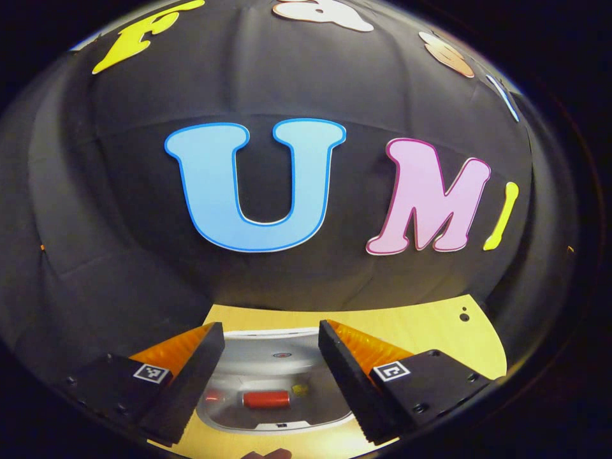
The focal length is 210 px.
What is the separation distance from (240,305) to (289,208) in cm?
41.9

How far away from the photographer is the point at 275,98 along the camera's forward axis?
29.0cm

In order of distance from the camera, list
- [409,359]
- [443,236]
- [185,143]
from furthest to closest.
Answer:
[443,236] > [185,143] > [409,359]

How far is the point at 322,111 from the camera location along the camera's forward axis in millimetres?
314

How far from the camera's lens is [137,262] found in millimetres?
431

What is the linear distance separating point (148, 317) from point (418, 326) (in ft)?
3.270

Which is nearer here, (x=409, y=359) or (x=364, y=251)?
(x=409, y=359)

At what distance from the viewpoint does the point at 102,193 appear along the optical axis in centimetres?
29.8

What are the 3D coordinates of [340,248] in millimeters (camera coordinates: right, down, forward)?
(84, 53, 488)

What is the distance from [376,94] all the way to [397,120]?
74mm

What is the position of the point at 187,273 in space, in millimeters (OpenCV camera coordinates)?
(-329, 142, 489)

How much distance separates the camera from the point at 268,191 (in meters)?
0.373

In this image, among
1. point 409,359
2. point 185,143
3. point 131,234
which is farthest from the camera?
point 131,234

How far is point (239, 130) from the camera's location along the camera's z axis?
30.8cm

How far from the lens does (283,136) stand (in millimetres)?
326

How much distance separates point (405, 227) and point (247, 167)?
0.388 m

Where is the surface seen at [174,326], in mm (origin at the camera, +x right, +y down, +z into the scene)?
(-502, 441, 595)

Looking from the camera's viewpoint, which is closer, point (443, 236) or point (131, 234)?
point (131, 234)

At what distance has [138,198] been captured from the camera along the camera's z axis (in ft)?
1.105

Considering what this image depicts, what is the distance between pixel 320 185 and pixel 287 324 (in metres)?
0.507

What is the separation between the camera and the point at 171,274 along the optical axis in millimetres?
482

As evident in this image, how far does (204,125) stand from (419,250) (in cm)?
61.3
